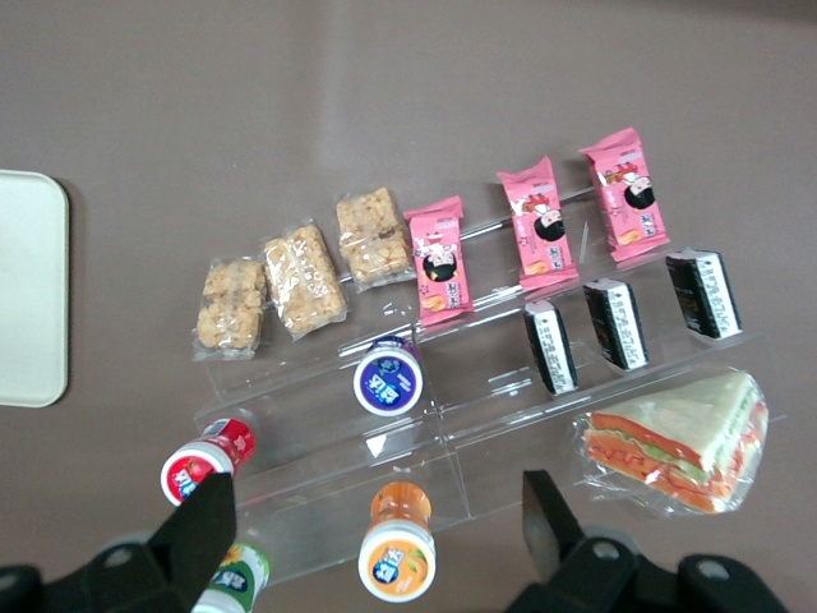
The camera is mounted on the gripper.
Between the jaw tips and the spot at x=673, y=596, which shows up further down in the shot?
the spot at x=673, y=596
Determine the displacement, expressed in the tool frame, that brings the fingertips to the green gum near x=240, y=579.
left 13.5 centimeters, down 20.2 centimeters and forward 22.3 centimeters
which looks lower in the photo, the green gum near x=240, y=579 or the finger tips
the green gum near x=240, y=579
